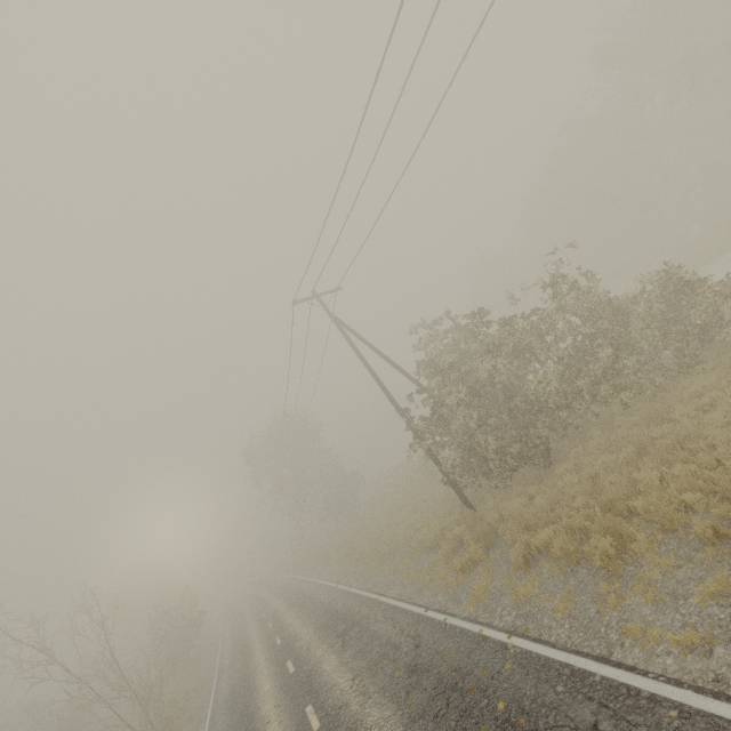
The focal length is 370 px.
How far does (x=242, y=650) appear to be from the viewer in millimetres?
21453

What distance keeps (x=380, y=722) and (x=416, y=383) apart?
1200 cm

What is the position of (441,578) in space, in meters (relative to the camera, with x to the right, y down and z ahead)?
(2.41, 6.75, 11.58)

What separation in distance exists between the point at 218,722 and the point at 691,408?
63.6ft

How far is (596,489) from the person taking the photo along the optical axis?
9484 millimetres

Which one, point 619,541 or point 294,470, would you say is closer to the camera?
point 619,541

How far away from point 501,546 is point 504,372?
5.92 meters

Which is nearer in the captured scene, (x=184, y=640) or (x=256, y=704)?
(x=256, y=704)

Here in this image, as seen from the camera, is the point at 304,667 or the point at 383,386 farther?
the point at 383,386

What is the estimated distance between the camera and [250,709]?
12.7m

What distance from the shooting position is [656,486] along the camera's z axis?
311 inches

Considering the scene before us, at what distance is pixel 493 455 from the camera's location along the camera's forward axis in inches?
511

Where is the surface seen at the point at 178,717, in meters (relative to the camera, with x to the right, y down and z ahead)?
(-9.84, 18.56, 19.25)

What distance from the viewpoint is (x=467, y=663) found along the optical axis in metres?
7.13

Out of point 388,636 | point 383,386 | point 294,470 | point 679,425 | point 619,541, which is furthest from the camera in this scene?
point 294,470

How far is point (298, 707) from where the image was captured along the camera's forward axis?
33.6ft

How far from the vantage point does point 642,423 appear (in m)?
10.9

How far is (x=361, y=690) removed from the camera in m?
8.79

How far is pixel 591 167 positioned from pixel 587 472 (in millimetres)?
34146

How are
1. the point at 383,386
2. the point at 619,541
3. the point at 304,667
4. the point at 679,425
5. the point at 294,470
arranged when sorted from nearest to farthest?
the point at 619,541
the point at 679,425
the point at 304,667
the point at 383,386
the point at 294,470
